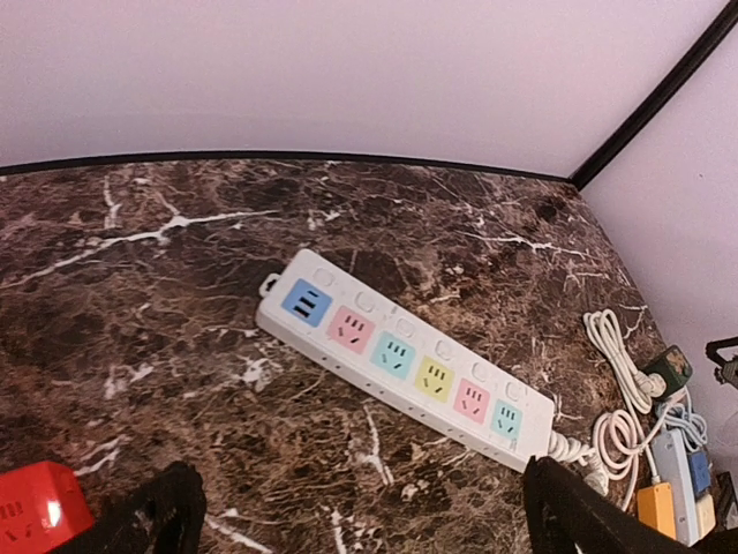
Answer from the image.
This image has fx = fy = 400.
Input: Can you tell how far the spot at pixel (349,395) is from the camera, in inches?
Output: It's about 12.7 inches away.
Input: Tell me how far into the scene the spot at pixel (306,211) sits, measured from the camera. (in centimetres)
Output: 41.3 centimetres from the camera.
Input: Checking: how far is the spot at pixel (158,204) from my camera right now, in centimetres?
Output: I'd estimate 34.8 centimetres.
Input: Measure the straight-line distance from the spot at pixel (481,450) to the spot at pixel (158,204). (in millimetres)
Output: About 383 millimetres apart.
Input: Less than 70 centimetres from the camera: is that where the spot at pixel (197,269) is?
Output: Yep.
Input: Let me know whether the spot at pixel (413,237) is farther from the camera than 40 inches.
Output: Nope.
